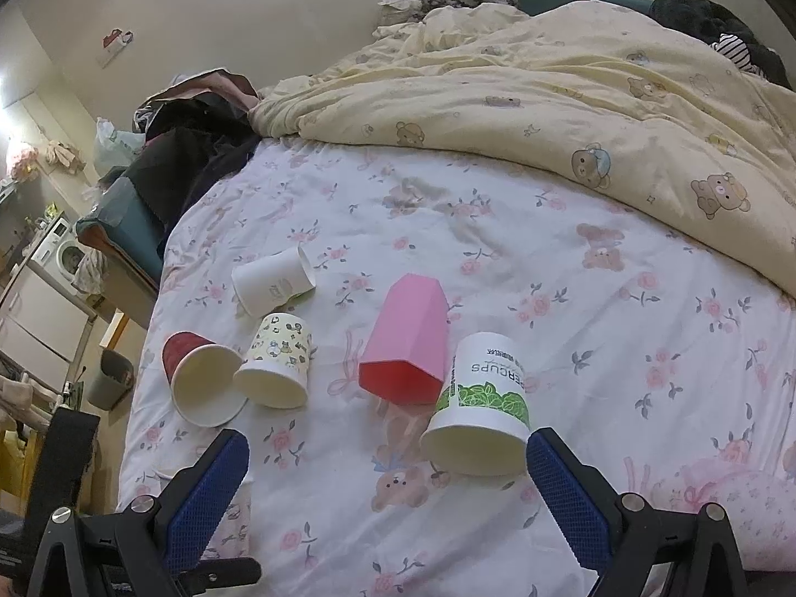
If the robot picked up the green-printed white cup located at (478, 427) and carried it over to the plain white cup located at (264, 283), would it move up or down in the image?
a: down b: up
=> b
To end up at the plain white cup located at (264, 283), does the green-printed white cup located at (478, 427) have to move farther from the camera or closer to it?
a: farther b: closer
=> a
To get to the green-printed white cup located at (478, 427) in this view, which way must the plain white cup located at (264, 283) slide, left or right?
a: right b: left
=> a
